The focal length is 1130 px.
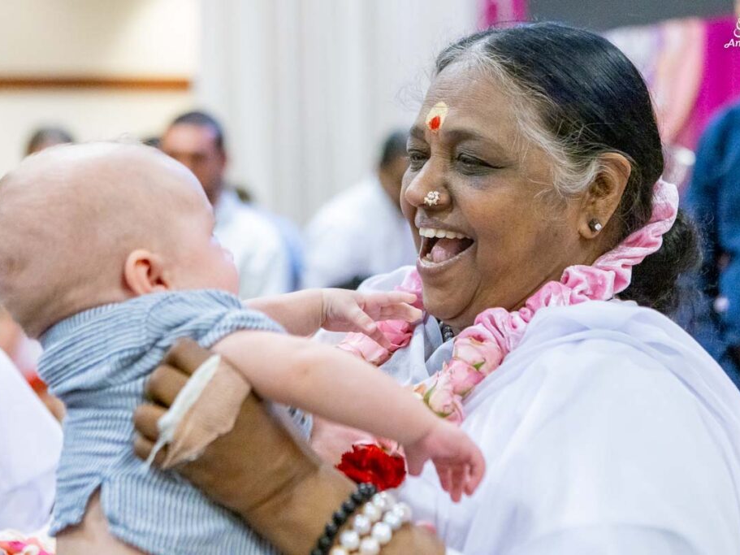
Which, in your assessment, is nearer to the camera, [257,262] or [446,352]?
[446,352]

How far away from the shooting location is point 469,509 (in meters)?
1.64

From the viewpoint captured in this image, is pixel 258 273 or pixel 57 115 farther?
pixel 57 115

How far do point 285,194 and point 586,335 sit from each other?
19.1 feet

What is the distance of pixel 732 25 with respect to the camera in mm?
4672

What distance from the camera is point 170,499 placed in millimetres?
1472

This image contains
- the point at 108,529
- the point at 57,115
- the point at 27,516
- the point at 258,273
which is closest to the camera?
the point at 108,529

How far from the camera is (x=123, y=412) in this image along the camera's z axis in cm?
149

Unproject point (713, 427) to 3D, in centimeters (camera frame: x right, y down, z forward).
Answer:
(52, 23, 171)

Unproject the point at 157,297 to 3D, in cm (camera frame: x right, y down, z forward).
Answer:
(-28, 3, 150)

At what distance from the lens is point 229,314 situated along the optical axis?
1478mm

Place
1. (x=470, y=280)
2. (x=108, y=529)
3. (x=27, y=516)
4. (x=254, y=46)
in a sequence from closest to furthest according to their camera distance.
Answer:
(x=108, y=529)
(x=470, y=280)
(x=27, y=516)
(x=254, y=46)

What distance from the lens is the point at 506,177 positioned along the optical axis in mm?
1896

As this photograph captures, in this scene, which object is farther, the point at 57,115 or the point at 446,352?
the point at 57,115

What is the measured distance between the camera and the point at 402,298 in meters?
1.96

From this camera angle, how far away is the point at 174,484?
148 centimetres

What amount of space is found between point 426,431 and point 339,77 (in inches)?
231

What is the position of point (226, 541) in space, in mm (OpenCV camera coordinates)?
(-190, 348, 1493)

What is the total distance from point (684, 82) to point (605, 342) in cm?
354

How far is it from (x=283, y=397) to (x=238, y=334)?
10cm

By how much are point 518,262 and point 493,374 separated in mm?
231

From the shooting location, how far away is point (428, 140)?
6.48 ft

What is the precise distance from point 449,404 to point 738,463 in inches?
17.4
